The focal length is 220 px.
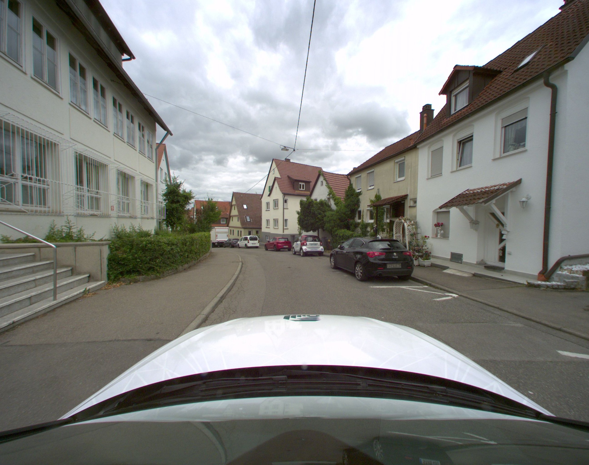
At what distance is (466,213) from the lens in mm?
8302

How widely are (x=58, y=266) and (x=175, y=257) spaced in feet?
12.4

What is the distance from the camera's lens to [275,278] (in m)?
7.56

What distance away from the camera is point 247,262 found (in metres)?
13.0

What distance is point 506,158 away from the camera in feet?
24.0

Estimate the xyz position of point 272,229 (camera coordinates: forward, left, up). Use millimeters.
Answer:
(33541, 3920, 231)

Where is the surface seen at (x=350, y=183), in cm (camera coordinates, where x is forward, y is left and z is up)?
(1865, -436, 396)

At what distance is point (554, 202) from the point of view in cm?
607

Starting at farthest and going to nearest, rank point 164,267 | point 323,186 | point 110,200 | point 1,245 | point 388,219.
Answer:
point 323,186 > point 388,219 > point 110,200 > point 164,267 > point 1,245

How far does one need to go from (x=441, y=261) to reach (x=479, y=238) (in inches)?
66.4

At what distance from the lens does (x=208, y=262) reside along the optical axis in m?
11.1

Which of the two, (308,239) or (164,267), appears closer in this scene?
(164,267)

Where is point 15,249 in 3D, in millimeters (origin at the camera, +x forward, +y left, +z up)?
(4720, 6069, -396)

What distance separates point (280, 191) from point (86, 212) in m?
24.4

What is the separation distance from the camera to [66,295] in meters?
4.37

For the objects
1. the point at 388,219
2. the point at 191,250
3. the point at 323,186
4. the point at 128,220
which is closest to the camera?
the point at 191,250

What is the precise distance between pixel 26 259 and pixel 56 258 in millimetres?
427

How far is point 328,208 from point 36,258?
19289mm

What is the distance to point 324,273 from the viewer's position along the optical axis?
850 centimetres

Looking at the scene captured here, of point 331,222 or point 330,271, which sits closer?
point 330,271

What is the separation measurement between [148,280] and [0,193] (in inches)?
138

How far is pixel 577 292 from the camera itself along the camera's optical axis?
5.07 metres

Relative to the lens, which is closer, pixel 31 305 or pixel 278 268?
pixel 31 305
